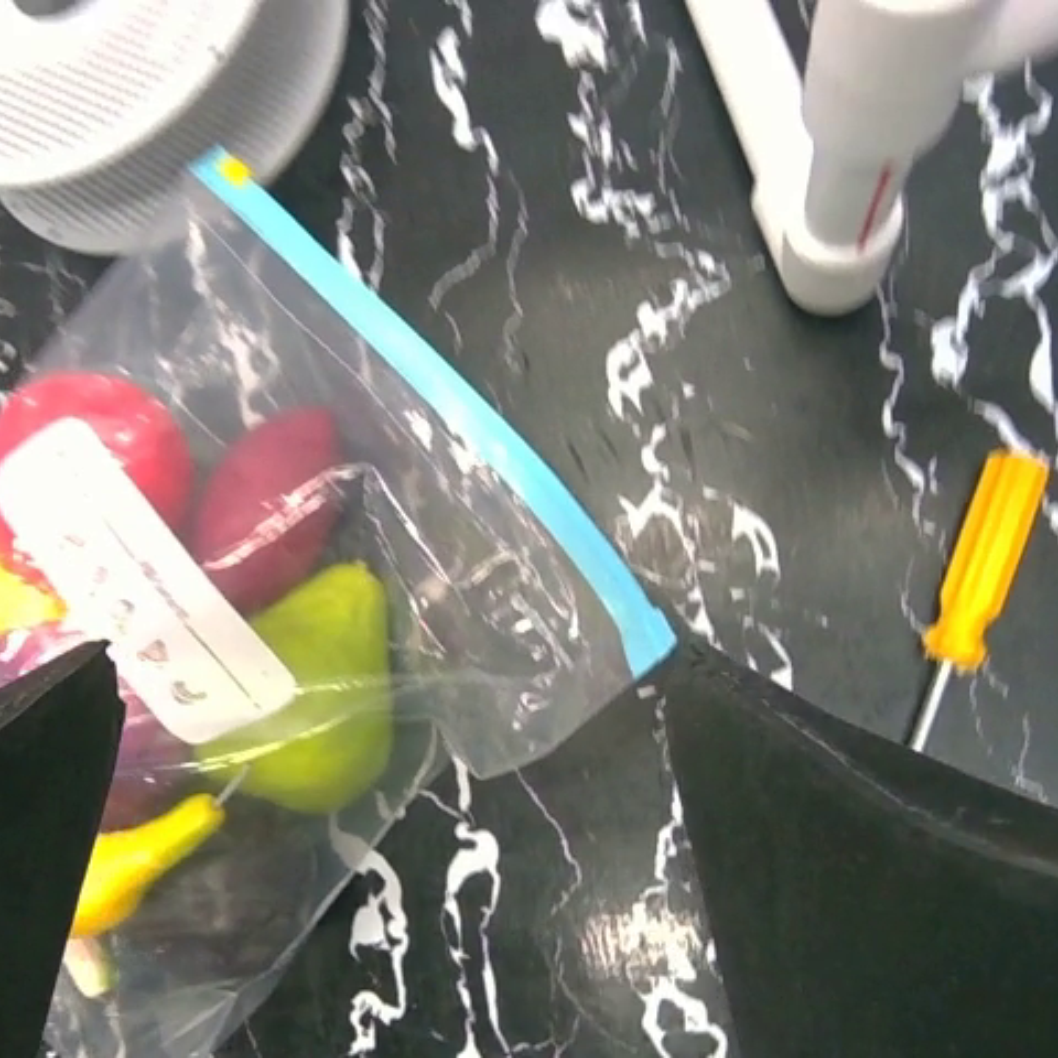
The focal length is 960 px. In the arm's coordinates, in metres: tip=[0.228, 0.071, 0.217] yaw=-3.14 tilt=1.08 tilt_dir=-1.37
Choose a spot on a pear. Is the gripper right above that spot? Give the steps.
Pear: pixel (307, 750)
Spot straight below the gripper: (548, 681)
Error right in the picture ≈ -0.080 m
Error up in the picture ≈ -0.021 m
Picture right, in the arm's axes = (cos(yaw), sin(yaw)) = (cos(-3.14), sin(-3.14)) = (-1.000, -0.002)
Picture up, in the arm's axes = (-sin(yaw), cos(yaw)) = (0.002, -1.000)
Move = error right · picture right + error up · picture up = -0.080 · (-1.000, -0.002) + (-0.021) · (0.002, -1.000) = (0.080, 0.021) m
Target = tip + move = (0.228, 0.071) + (0.080, 0.021) = (0.308, 0.092) m
Length of the move = √(0.080² + 0.021²) = 0.083 m
Lined up (within 0.02 m)? 0.083 ≥ 0.02, so no
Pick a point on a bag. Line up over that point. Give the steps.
Bag: pixel (247, 501)
Spot straight below the gripper: (548, 681)
Error right in the picture ≈ -0.098 m
Error up in the picture ≈ 0.060 m
Picture right, in the arm's axes = (cos(yaw), sin(yaw)) = (cos(-3.14), sin(-3.14)) = (-1.000, -0.002)
Picture up, in the arm's axes = (-sin(yaw), cos(yaw)) = (0.002, -1.000)
Move = error right · picture right + error up · picture up = -0.098 · (-1.000, -0.002) + 0.060 · (0.002, -1.000) = (0.098, -0.060) m
Target = tip + move = (0.228, 0.071) + (0.098, -0.060) = (0.326, 0.011) m
Length of the move = √(0.098² + (-0.060)²) = 0.115 m
Already lined up (within 0.02 m)? 0.115 ≥ 0.02, so no
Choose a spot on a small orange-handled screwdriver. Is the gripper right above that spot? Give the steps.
Small orange-handled screwdriver: pixel (1015, 474)
Spot straight below the gripper: (548, 681)
Error right in the picture ≈ 0.136 m
Error up in the picture ≈ 0.062 m
Picture right, in the arm's axes = (cos(yaw), sin(yaw)) = (cos(-3.14), sin(-3.14)) = (-1.000, -0.002)
Picture up, in the arm's axes = (-sin(yaw), cos(yaw)) = (0.002, -1.000)
Move = error right · picture right + error up · picture up = 0.136 · (-1.000, -0.002) + 0.062 · (0.002, -1.000) = (-0.136, -0.062) m
Target = tip + move = (0.228, 0.071) + (-0.136, -0.062) = (0.092, 0.009) m
Length of the move = √((-0.136)² + (-0.062)²) = 0.149 m
Lined up (within 0.02 m)? 0.149 ≥ 0.02, so no
